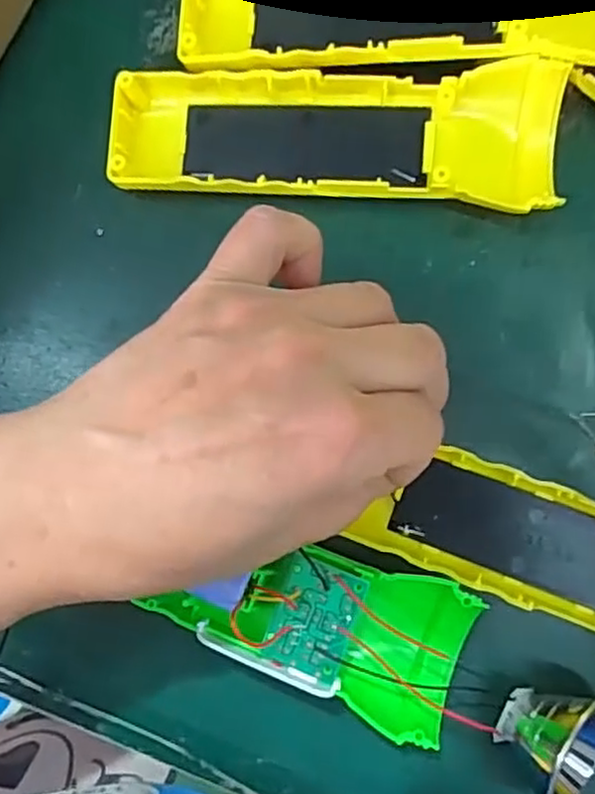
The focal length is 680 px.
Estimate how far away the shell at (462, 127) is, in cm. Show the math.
Opposite edges: (112, 109), (556, 135)
True size: about 16.4 cm
Size in pixels = sqrt((556 - 112)^2 + (135 - 109)^2) = 445 px
Distance = focal length * true size / size in pixels = 680 * 16.4 / 445 = 25.1 cm
